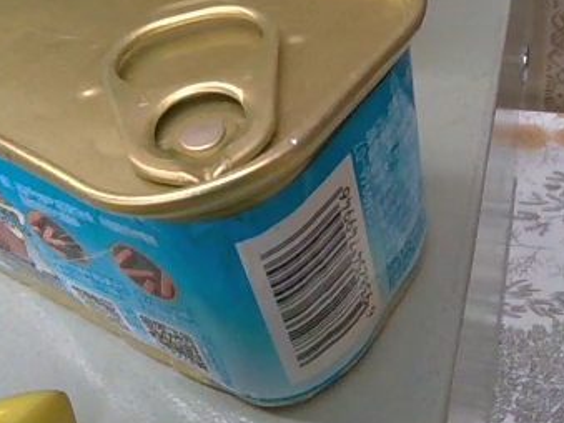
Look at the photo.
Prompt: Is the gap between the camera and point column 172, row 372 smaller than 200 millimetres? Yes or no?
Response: Yes.

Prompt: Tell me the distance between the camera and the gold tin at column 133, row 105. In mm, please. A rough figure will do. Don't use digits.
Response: Seventy-seven millimetres.

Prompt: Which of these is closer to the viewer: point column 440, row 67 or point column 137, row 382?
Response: Point column 137, row 382.

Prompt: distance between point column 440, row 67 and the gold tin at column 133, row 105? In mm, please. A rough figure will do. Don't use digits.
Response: Ninety-seven millimetres.

